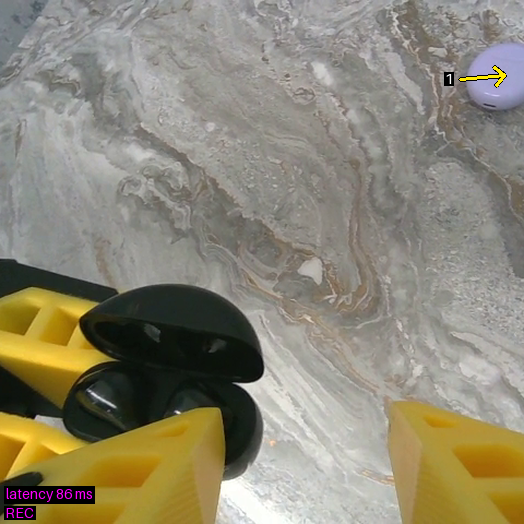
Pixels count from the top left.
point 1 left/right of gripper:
Right
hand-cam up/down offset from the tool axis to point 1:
0.064 m up
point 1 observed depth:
0.298 m
